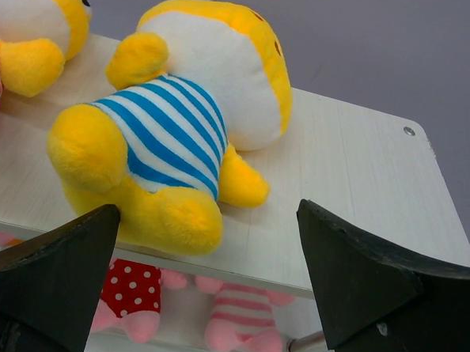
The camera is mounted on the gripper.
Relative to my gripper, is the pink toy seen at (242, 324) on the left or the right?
Confirmed: right.

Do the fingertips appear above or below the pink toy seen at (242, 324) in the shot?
The fingertips appear above the pink toy seen at (242, 324) in the shot.

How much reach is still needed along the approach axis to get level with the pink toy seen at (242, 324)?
15 mm more.

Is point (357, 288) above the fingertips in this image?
No.

